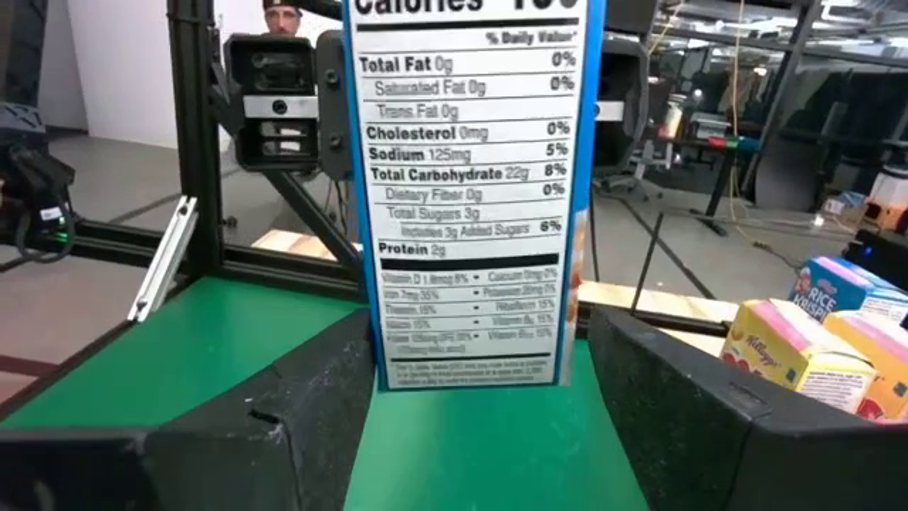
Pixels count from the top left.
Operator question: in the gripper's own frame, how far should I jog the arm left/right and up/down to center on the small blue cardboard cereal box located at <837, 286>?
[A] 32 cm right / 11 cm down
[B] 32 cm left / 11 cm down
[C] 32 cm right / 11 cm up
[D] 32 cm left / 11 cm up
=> [A] 32 cm right / 11 cm down
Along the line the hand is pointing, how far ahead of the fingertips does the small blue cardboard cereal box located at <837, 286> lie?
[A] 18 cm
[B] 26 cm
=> [B] 26 cm
